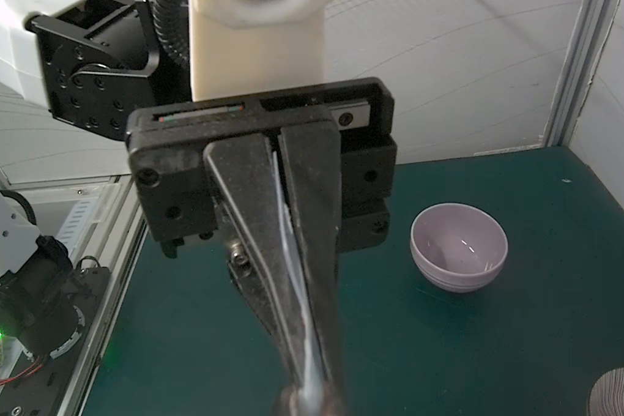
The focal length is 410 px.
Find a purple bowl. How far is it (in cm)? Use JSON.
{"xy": [458, 248], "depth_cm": 57.5}
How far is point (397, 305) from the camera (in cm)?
53.3
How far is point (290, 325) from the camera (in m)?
0.103
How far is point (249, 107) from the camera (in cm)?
14.5
